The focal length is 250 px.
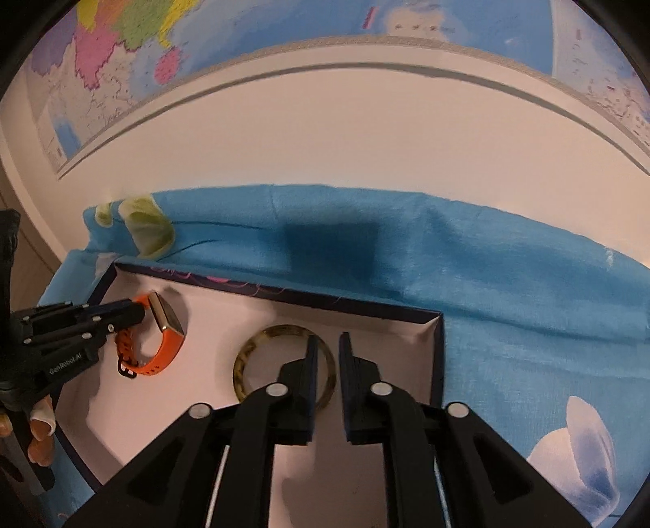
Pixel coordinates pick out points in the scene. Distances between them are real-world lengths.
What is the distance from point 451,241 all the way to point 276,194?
0.461 ft

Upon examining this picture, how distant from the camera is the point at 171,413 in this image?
0.13 metres

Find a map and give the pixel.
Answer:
(122, 61)

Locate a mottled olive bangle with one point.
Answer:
(244, 362)

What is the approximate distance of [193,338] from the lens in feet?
0.53

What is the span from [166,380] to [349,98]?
23.0cm

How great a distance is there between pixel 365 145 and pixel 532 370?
193 millimetres

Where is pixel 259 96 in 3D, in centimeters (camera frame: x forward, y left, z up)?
(13.7, 4.8, 13.2)

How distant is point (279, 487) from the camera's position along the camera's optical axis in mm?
101

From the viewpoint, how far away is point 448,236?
0.16m

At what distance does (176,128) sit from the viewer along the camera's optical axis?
16.7cm

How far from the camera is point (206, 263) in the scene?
0.25 meters

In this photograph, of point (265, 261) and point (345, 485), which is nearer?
point (345, 485)

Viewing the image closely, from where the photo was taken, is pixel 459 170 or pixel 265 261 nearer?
pixel 459 170

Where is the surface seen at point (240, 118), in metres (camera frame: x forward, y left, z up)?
(0.154, 0.066, 0.125)

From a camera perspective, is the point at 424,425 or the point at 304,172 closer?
the point at 424,425

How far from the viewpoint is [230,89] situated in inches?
5.27

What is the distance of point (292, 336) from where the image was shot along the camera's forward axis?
15.4 centimetres

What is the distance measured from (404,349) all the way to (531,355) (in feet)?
0.32

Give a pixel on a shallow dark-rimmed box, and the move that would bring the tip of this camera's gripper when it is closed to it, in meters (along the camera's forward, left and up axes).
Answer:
(437, 358), offset (-0.014, -0.056, -0.003)
